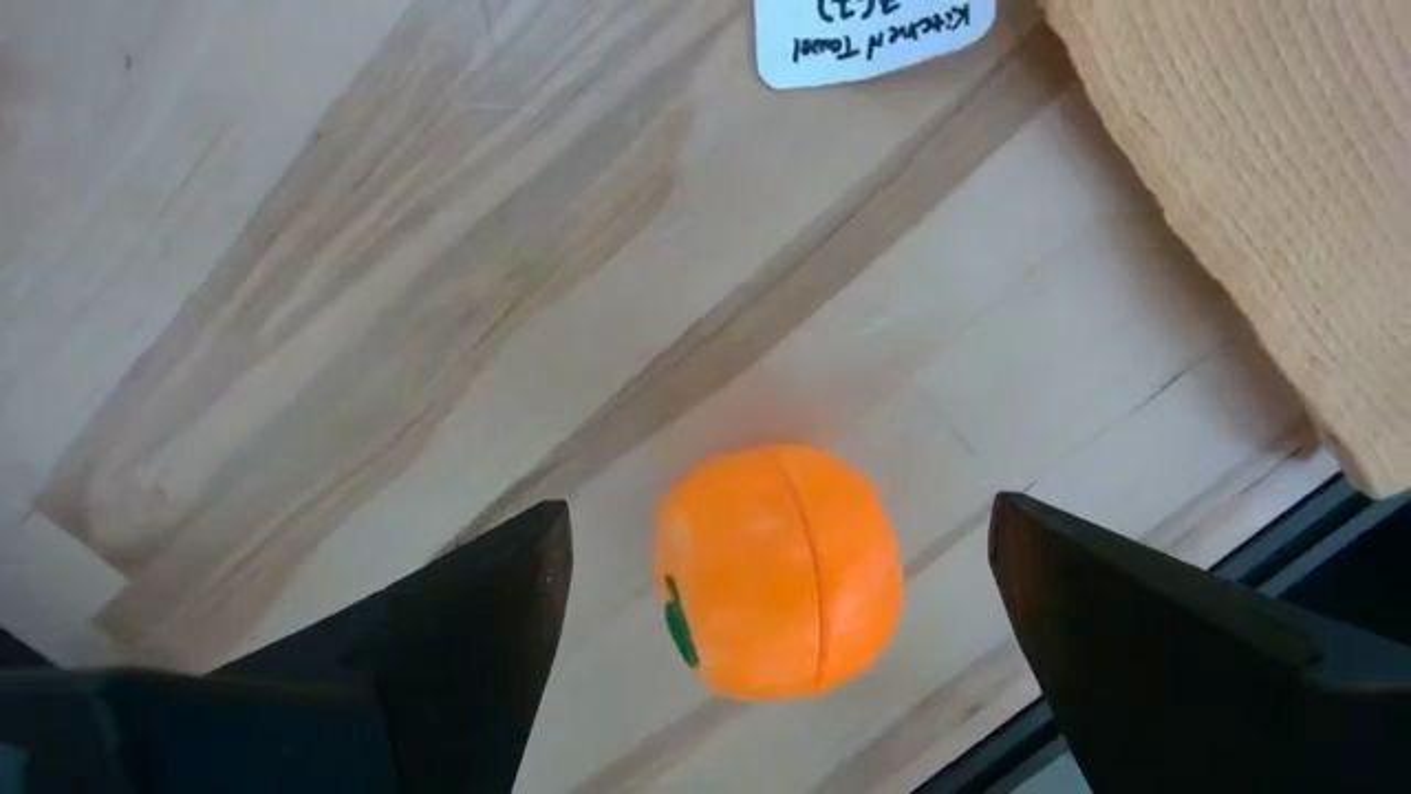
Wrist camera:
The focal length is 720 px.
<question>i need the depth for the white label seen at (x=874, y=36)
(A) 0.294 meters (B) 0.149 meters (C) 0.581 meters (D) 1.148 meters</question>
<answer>(B)</answer>
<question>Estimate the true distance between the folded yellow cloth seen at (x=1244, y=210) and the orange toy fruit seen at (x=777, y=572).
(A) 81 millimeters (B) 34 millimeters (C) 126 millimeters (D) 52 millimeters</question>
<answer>(C)</answer>
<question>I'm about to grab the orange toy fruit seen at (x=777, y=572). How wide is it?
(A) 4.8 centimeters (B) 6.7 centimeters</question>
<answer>(A)</answer>
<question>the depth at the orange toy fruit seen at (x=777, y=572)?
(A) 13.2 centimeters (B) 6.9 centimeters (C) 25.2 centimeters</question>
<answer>(A)</answer>
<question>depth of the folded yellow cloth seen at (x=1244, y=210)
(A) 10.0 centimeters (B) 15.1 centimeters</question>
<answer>(B)</answer>
